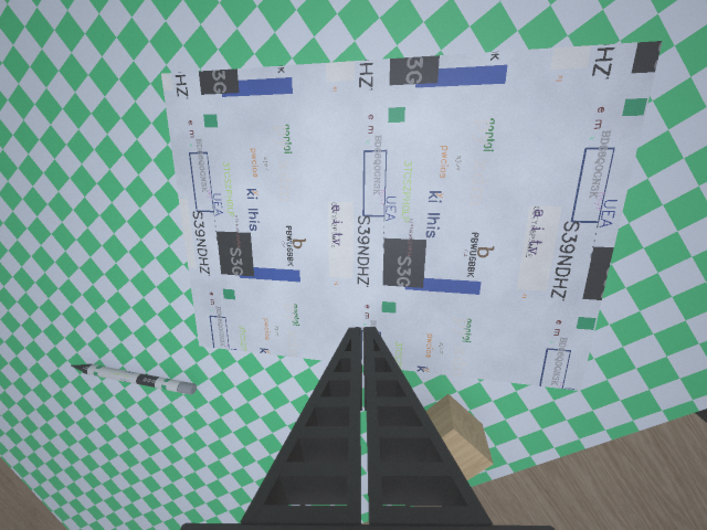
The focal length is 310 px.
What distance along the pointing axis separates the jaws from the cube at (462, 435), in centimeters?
1.3
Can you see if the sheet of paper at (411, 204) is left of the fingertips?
no
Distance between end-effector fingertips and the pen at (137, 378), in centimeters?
25.9
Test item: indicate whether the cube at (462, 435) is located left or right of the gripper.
right
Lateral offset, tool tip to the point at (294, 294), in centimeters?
left: 5.1
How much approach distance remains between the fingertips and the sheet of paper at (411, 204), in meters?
0.097
